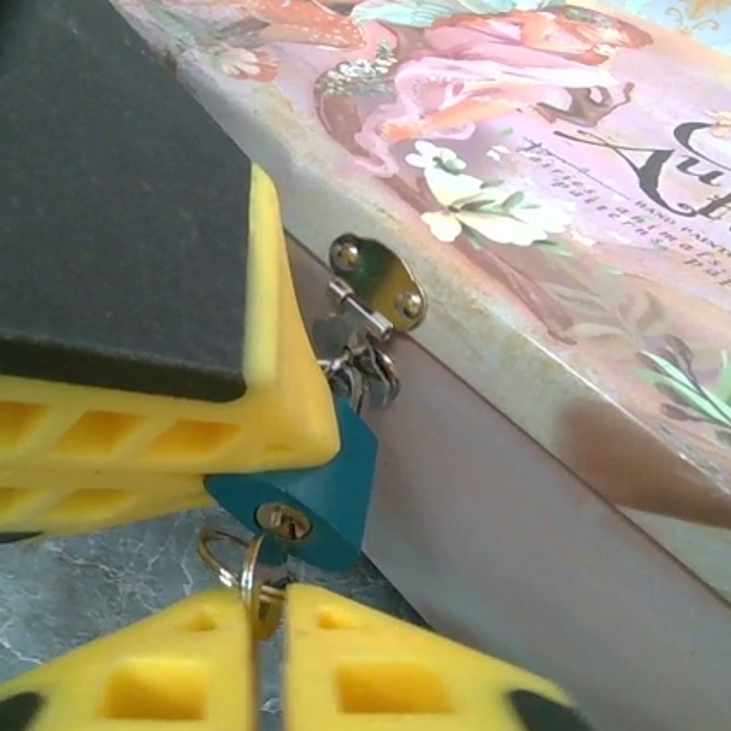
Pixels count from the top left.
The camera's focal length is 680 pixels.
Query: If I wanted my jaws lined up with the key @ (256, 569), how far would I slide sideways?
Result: 3 millimeters left
